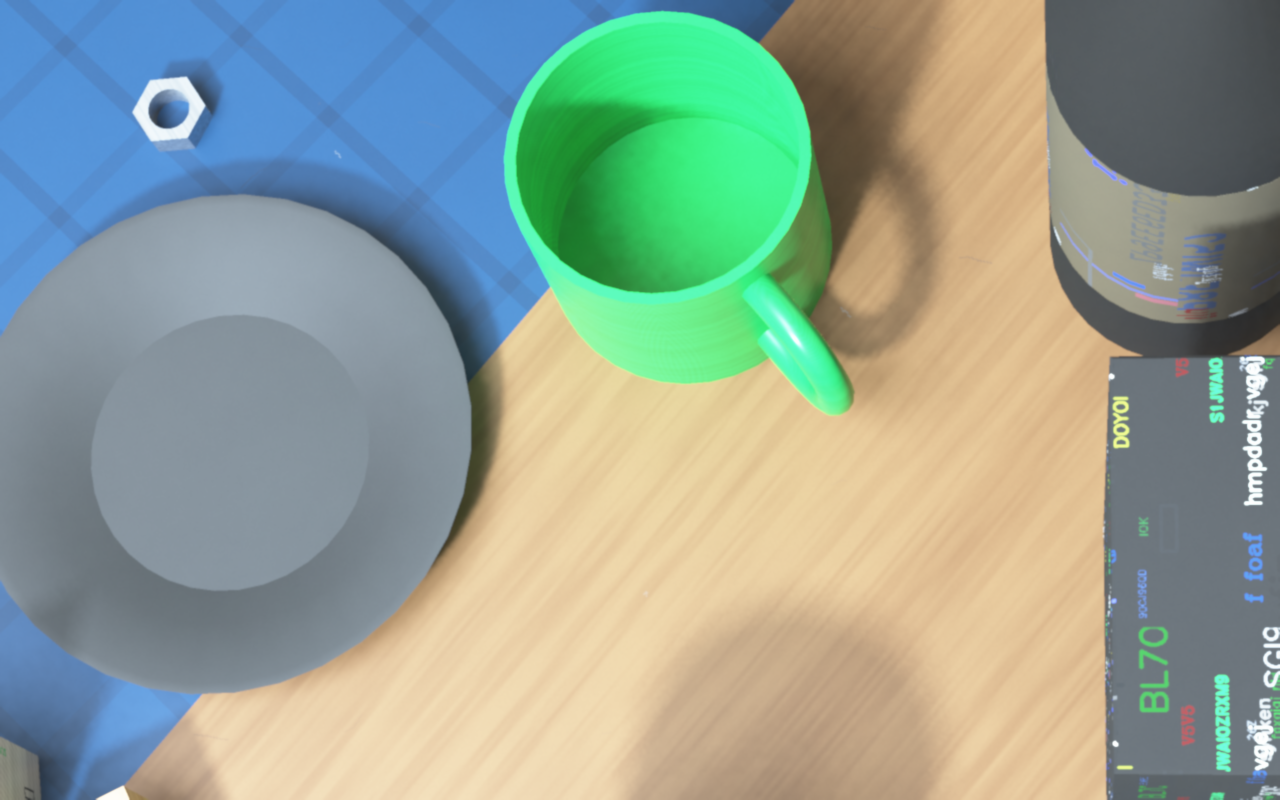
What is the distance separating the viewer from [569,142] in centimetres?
95.6

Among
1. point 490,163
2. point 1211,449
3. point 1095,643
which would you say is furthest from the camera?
point 490,163

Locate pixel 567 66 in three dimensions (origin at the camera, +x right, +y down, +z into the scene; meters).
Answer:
(-0.020, -0.091, 0.915)

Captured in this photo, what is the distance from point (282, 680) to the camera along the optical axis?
94.1 cm

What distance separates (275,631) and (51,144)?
0.173 metres

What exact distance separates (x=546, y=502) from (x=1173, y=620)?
0.255m

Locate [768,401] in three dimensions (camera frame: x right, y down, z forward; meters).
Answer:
(0.037, 0.000, 0.963)

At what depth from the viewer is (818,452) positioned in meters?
0.957

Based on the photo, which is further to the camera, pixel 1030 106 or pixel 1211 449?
pixel 1030 106

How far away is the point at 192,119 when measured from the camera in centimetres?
99.7

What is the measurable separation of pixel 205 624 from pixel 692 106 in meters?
0.206

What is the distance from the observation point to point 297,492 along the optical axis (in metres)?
0.969

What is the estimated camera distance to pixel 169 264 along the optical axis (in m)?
0.983

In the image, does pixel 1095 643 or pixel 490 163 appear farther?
pixel 490 163

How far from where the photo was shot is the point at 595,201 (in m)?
0.980

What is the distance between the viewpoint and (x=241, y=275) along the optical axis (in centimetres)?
98.2

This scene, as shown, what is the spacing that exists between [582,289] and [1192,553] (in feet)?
0.673
